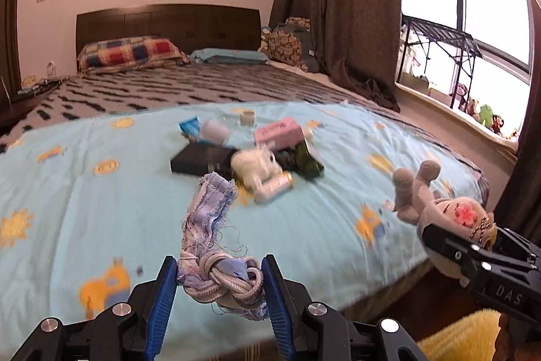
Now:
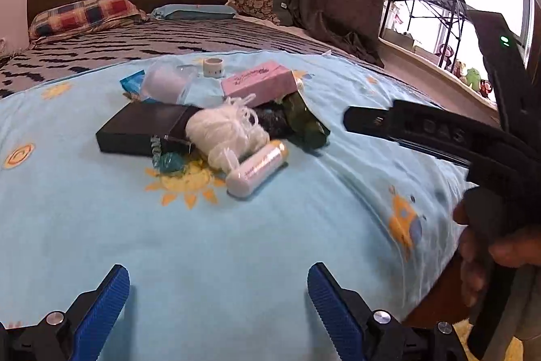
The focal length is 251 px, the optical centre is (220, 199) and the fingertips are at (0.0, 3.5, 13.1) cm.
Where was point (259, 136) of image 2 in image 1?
[275, 170]
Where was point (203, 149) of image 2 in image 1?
[240, 175]
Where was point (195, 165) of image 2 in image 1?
[235, 184]
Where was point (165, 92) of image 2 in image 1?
[215, 137]
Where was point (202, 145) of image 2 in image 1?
[240, 173]
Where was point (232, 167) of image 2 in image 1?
[257, 186]
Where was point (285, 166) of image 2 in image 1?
[291, 188]
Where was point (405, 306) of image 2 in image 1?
[370, 282]
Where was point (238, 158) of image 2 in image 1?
[261, 181]
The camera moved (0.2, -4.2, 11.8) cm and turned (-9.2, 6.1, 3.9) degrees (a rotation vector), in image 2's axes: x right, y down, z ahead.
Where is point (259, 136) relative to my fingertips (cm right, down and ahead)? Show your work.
In image 1: (275, 170)
Lens distortion: too large to triangulate
Estimated depth ≈ 19.7 cm
Right of the camera ≈ 3.2 cm
Down from the camera ≈ -5.1 cm
Offset = (right, down, depth) - fingertips = (3.2, -5.1, 19.7) - (0.0, 3.5, 13.1) = (3.2, -8.6, 6.6) cm
Between the fingers? no
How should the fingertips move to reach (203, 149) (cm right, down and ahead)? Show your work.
In image 1: (240, 175)
Lens distortion: too large to triangulate
Estimated depth ≈ 18.8 cm
Right of the camera ≈ -1.3 cm
Down from the camera ≈ -3.9 cm
Offset = (right, down, depth) - fingertips = (-1.3, -3.9, 18.8) - (0.0, 3.5, 13.1) = (-1.3, -7.4, 5.7) cm
Between the fingers? no
